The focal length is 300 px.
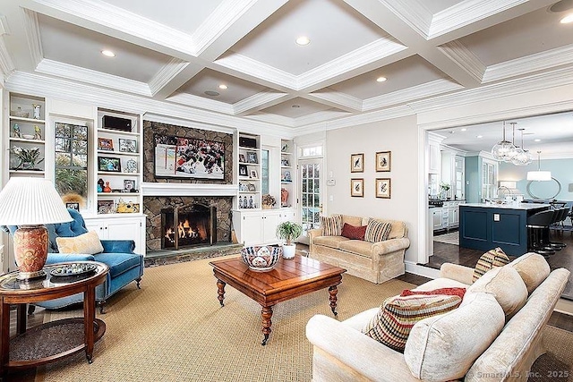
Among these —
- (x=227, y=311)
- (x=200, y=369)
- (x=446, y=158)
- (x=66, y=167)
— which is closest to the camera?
(x=200, y=369)

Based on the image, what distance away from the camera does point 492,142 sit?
8.38 metres

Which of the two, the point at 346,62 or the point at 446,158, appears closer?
the point at 346,62

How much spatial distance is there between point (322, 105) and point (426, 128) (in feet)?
5.93

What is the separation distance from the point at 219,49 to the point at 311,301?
9.65ft

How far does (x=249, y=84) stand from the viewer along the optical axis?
14.6 feet

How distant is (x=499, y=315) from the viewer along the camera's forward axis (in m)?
1.36

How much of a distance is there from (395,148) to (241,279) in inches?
141

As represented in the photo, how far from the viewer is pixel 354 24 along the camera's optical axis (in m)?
2.82

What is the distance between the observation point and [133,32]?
2785 mm

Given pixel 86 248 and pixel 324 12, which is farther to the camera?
pixel 86 248

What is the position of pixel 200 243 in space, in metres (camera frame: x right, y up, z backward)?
(-1.73, -1.07, -5.98)

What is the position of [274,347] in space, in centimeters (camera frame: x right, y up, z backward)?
(-10, -132, -250)

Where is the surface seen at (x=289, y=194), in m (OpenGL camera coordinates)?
(0.08, -0.09, -7.23)

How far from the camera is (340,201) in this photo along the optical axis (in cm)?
604

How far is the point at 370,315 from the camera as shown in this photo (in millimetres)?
2023

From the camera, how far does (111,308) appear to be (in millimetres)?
3234

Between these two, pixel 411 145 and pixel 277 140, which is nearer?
pixel 411 145

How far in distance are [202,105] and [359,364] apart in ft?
16.0

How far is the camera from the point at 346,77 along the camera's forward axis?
12.1 feet

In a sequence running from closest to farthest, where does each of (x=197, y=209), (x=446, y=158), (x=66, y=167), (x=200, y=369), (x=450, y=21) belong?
(x=200, y=369)
(x=450, y=21)
(x=66, y=167)
(x=197, y=209)
(x=446, y=158)

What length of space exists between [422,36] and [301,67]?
5.15ft

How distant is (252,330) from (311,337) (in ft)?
4.26
